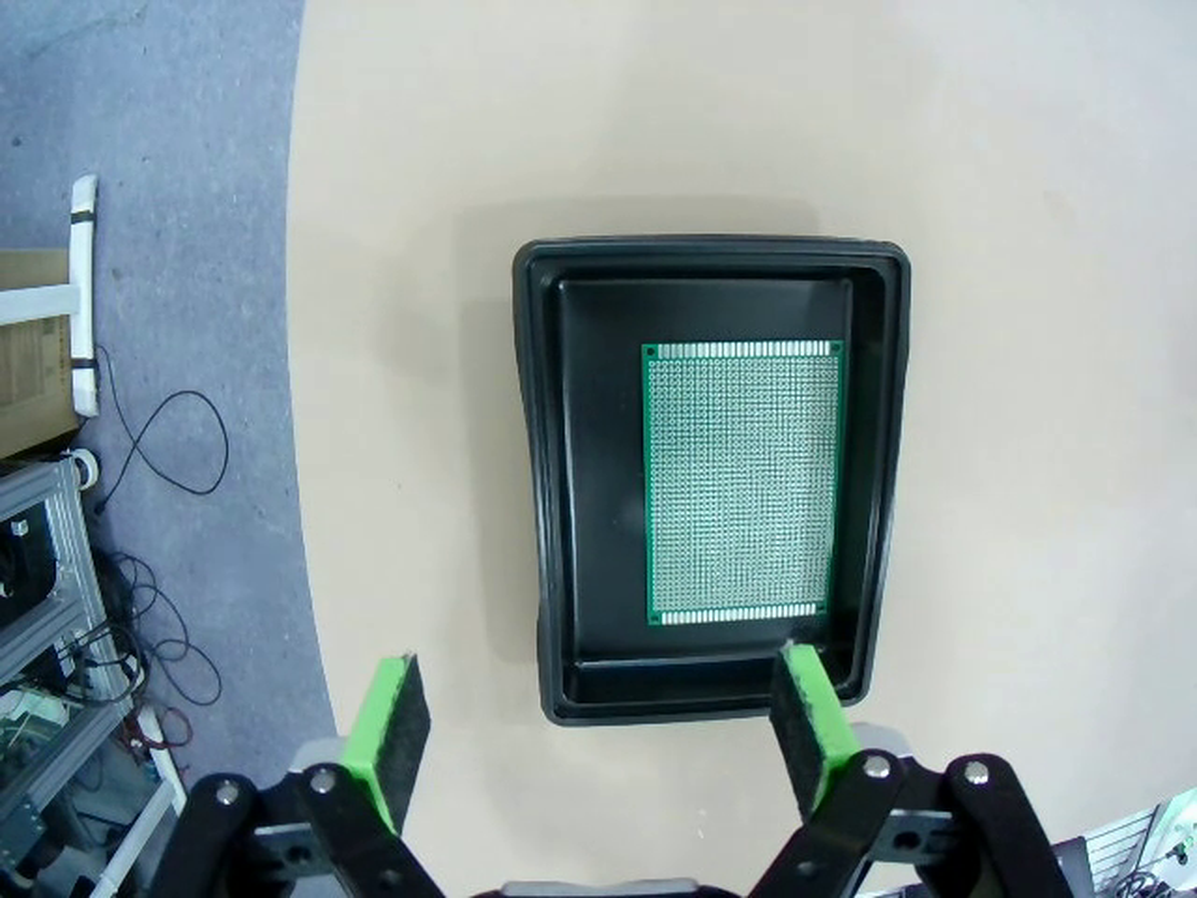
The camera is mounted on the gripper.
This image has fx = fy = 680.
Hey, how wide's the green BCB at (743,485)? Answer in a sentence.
The green BCB at (743,485) is approximately 79 mm in width.

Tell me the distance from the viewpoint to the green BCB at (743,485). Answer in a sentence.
Looking through the camera, the green BCB at (743,485) is about 264 mm away.

